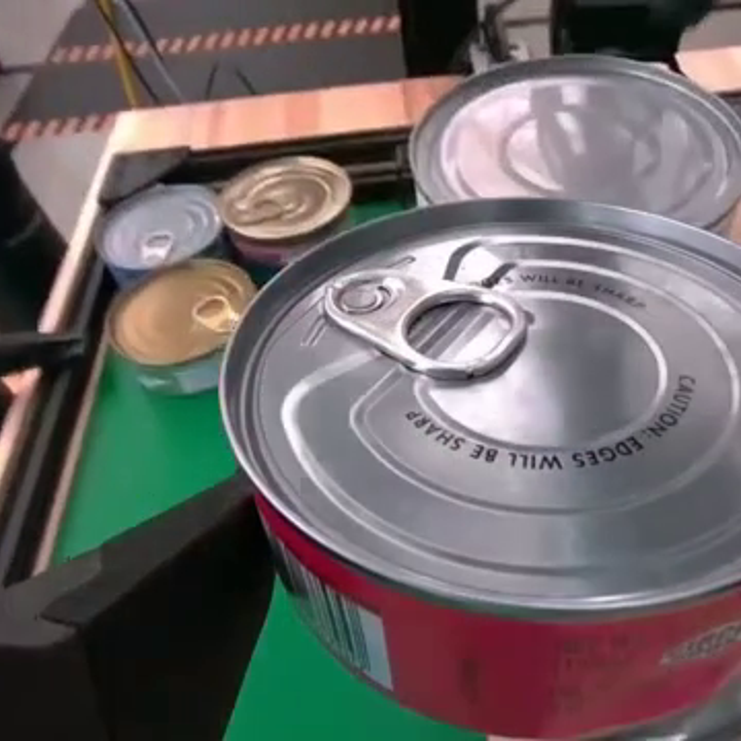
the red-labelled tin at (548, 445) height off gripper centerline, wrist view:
Up by 1.9cm
